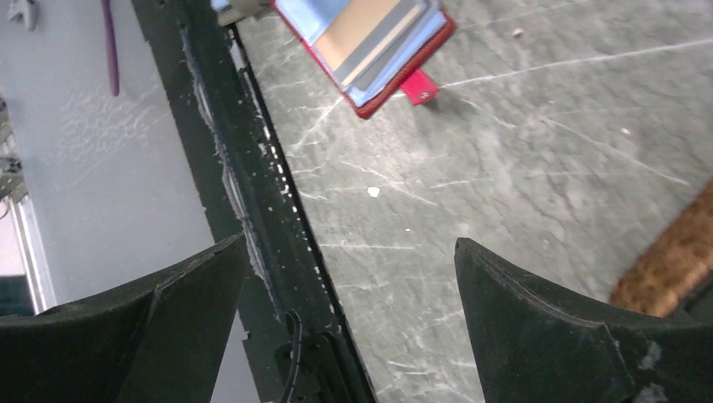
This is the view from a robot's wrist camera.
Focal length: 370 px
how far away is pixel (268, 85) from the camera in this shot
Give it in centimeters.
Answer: 36 cm
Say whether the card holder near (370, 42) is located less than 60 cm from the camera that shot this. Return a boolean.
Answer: true
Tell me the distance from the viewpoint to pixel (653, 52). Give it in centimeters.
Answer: 22 cm
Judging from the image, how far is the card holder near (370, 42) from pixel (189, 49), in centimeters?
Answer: 23 cm
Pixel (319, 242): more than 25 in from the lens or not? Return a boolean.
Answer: false
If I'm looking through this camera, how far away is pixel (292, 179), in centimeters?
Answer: 36 cm
